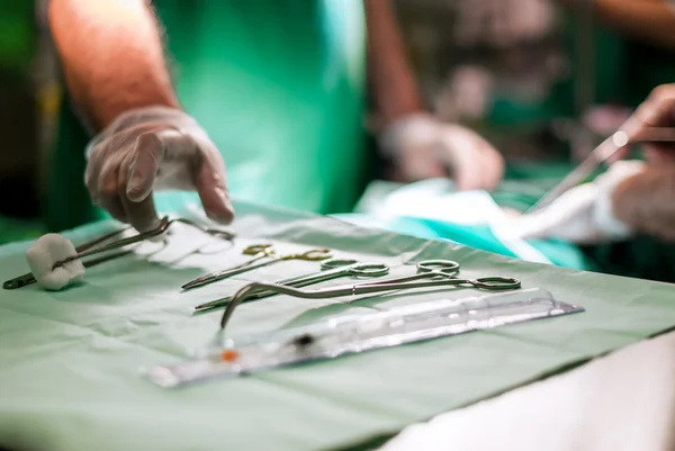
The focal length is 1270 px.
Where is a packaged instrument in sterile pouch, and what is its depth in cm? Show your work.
Location: (359, 335)
Endpoints: (143, 372), (582, 308)
Span in the image = √((582 - 143)² + (372 - 308)²) = 444 px
Physical span ≈ 25.8 cm
Distance from the camera = focal length × physical span / span in the image = 1270 × 25.8 / 444 = 73.8 cm
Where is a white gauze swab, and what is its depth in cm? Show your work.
Location: (50, 258)
Endpoints: (36, 241), (71, 282)
Span in the image = √((71 - 36)² + (282 - 241)²) = 54 px
Physical span ≈ 3.7 cm
Distance from the camera = focal length × physical span / span in the image = 1270 × 3.7 / 54 = 87.0 cm
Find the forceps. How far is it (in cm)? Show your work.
Location: (403, 282)
Endpoints: (230, 300), (515, 278)
Span in the image = √((515 - 230)² + (300 - 278)²) = 286 px
Physical span ≈ 19.0 cm
Distance from the camera = focal length × physical span / span in the image = 1270 × 19.0 / 286 = 84.4 cm
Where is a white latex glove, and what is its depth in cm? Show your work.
Location: (154, 165)
Endpoints: (88, 160), (224, 171)
Span in the image = √((224 - 88)² + (171 - 160)²) = 136 px
Physical span ≈ 10.4 cm
Distance from the camera = focal length × physical span / span in the image = 1270 × 10.4 / 136 = 97.1 cm
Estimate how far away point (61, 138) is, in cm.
127.8
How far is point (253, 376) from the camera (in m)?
0.687
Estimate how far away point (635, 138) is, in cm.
122.0
